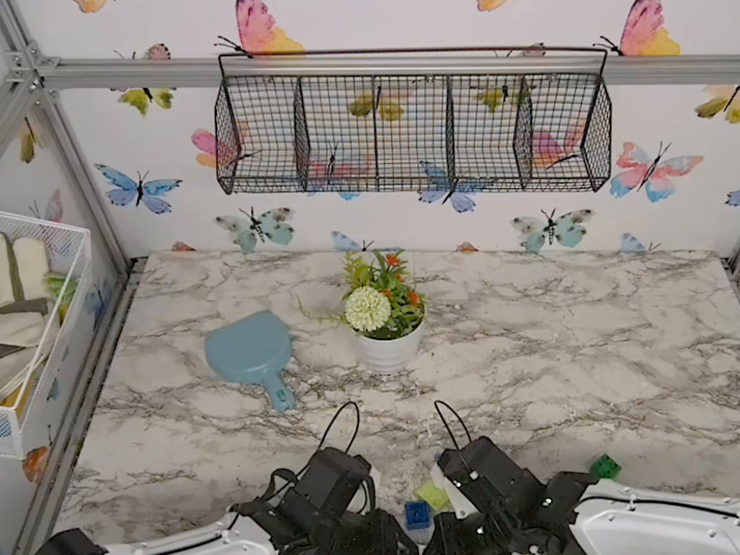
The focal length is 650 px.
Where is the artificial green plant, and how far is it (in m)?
(378, 301), 0.933 m
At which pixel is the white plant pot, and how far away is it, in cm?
(384, 356), 103.4 cm
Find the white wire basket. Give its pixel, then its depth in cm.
(8, 293), 79.8 cm
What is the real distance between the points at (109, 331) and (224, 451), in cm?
38.3
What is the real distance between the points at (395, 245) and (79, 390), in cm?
62.1
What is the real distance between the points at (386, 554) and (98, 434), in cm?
53.0
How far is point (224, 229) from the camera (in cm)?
122.2
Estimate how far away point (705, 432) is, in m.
1.010
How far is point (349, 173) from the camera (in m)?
1.117
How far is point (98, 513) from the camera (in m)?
0.929
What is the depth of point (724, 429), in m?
1.013
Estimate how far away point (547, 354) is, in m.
1.107
